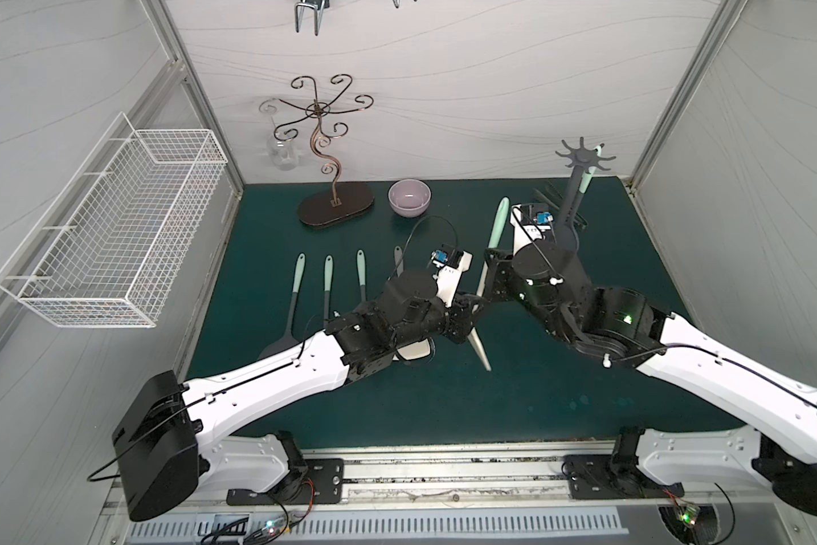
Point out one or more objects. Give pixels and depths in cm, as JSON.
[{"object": "pink bowl", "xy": [409, 198], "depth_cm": 114.3}, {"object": "white wire basket", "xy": [109, 245], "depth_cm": 69.5}, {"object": "brown wire mug tree", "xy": [343, 204], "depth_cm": 115.9}]
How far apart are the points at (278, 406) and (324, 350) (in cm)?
8.0
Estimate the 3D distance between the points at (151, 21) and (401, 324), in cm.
82.8
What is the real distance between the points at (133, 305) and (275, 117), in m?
0.517
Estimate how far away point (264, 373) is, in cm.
46.8
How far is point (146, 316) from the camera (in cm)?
58.7
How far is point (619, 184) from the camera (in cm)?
126.6
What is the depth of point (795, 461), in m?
0.423
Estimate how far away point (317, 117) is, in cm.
93.9
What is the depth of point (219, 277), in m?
1.028
